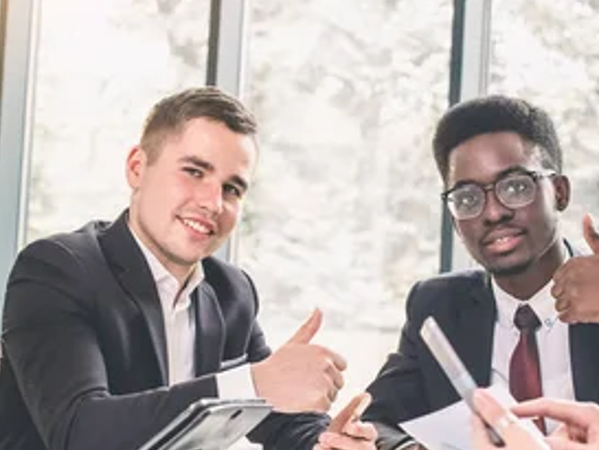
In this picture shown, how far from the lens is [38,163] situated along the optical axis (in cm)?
558

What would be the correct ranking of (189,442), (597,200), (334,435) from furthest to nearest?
(597,200)
(334,435)
(189,442)

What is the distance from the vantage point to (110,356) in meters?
2.65

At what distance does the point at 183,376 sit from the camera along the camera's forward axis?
2.81 m

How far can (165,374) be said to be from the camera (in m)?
2.70

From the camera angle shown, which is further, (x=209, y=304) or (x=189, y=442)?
(x=209, y=304)

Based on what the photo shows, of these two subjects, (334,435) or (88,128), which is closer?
(334,435)

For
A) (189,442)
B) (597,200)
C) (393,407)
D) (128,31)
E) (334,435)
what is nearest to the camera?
(189,442)

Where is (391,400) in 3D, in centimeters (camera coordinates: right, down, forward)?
(17, 33, 290)

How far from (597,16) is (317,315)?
249 centimetres

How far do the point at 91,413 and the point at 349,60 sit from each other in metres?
2.77

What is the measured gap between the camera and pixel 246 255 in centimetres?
513

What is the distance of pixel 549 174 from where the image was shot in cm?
289

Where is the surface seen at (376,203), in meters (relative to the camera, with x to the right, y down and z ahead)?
(0.24, -0.07, 4.91)

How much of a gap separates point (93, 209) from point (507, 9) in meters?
1.64

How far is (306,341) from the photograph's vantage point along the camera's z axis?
96.0 inches

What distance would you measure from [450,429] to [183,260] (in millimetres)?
1010

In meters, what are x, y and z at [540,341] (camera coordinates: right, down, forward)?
(0.45, 0.21, 2.85)

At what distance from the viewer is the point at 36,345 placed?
2.57 meters

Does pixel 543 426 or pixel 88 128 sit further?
pixel 88 128

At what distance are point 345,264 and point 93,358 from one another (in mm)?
2455

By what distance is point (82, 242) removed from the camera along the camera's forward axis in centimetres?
276

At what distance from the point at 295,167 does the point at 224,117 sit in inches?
84.6
